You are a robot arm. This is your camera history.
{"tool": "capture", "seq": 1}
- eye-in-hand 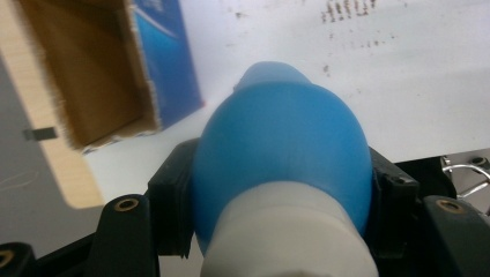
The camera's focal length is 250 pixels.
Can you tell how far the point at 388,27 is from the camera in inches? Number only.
13.5

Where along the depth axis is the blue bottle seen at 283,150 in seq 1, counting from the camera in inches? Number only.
2.8

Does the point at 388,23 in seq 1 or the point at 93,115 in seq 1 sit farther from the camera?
point at 388,23 in seq 1

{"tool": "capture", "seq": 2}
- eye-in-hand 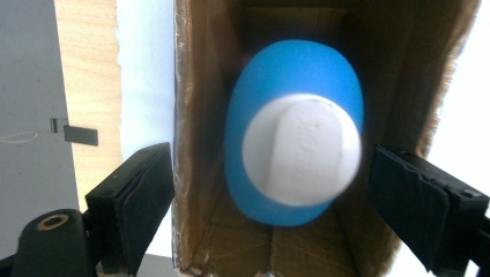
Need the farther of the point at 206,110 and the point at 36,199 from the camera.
point at 36,199

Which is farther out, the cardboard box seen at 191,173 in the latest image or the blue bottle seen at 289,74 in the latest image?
cardboard box

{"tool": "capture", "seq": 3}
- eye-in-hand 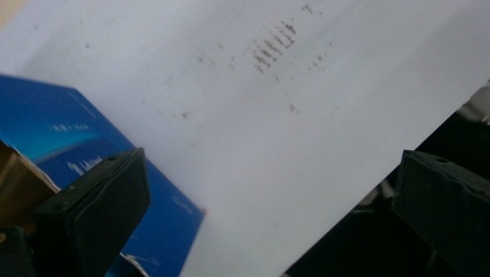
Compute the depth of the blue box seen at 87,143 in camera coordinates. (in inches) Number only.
10.1

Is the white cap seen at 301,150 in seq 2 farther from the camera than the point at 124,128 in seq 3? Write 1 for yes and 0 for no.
0

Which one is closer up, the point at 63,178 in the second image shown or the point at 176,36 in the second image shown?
point at 176,36 in the second image shown

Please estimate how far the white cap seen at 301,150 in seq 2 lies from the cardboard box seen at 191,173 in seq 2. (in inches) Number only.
2.2

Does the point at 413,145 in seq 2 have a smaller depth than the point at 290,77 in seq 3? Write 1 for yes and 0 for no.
1

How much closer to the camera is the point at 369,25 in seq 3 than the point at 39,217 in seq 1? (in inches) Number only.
36.4

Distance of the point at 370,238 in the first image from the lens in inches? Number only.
3.1

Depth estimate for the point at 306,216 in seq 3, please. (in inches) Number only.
13.9

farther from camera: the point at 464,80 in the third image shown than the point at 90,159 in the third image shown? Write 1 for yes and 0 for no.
1

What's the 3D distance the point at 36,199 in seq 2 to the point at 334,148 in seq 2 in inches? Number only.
57.9

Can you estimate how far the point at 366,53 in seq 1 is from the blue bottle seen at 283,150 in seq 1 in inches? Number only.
13.7

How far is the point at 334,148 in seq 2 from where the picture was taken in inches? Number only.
3.4

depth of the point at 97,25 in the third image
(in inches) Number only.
12.9

